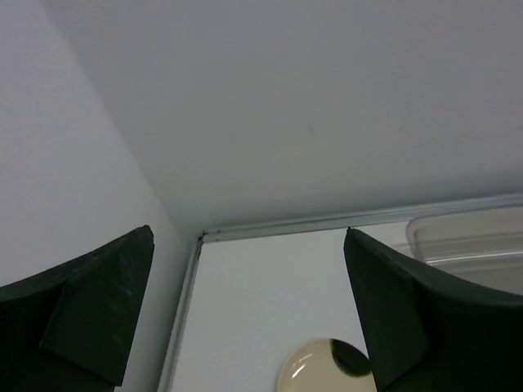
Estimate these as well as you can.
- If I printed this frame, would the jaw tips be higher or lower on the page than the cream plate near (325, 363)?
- In the frame, the jaw tips appear higher than the cream plate near (325, 363).
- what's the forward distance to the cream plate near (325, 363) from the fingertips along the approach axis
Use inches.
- 1.3 inches ahead.
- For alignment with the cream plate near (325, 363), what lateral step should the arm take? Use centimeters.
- 9.9 centimeters right, approximately.
